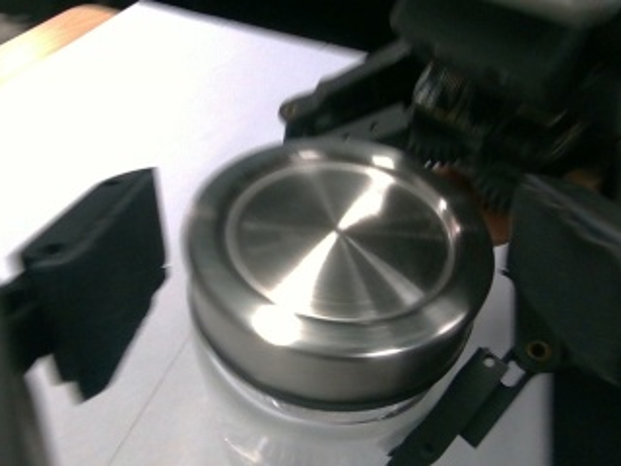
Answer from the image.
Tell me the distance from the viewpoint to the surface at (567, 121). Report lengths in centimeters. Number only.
11.8
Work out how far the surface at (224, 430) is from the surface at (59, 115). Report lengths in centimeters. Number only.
32.7
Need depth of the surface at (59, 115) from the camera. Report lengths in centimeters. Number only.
38.1
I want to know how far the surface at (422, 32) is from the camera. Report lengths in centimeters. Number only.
10.5
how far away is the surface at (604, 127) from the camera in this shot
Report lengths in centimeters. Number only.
11.7
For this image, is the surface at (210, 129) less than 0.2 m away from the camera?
No
